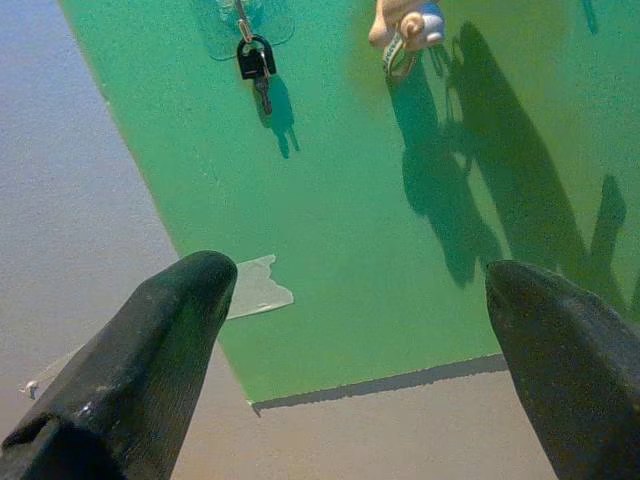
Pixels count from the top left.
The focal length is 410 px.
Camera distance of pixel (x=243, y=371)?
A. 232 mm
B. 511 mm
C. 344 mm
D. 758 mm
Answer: C
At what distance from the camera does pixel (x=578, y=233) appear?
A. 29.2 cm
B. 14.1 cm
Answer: A
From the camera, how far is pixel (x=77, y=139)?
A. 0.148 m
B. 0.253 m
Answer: B
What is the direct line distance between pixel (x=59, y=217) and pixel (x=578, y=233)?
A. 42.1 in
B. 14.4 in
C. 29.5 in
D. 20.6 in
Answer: B
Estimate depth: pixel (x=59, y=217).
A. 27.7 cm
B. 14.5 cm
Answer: A
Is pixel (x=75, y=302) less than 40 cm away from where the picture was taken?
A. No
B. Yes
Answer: B
